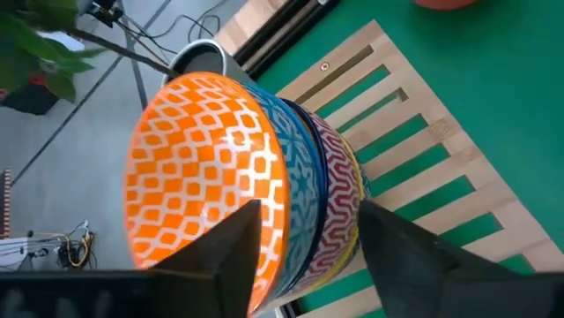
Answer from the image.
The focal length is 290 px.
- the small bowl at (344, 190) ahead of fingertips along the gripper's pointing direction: 0.037 meters
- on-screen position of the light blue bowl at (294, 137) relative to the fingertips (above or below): above
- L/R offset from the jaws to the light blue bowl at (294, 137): left 0.006 meters
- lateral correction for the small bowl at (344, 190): right
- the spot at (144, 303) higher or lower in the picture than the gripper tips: lower
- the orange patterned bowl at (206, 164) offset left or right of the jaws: left 0.061 meters
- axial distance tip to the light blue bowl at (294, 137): 0.025 meters
